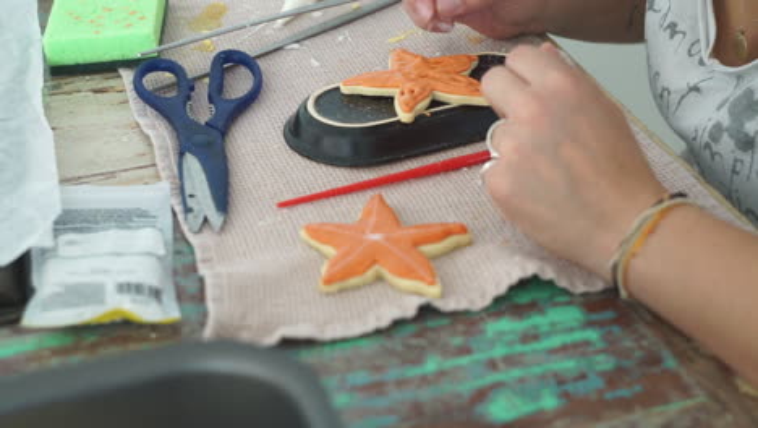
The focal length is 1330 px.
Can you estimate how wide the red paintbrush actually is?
0.5 cm
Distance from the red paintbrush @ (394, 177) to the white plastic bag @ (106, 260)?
17.5 cm
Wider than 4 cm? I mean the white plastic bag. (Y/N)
Y
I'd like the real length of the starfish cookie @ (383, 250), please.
8.9 cm
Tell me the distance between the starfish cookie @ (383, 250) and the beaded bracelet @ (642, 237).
13.3 cm
